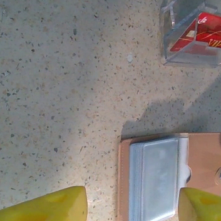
Measured along the approach axis, the fingertips are short of the card holder seen at (207, 157) by nineteen centimetres.
Measured against the claw, the card holder seen at (207, 157) lies right.
